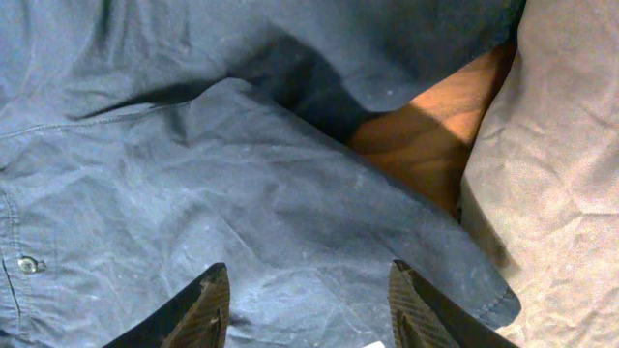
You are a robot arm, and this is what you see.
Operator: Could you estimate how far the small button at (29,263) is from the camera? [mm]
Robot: 295 mm
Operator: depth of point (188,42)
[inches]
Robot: 8.9 in
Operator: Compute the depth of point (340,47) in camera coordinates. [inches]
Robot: 8.1 in
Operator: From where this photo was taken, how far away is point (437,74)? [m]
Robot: 0.197 m
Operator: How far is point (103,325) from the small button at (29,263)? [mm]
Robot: 93 mm
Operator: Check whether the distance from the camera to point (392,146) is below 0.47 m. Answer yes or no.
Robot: yes
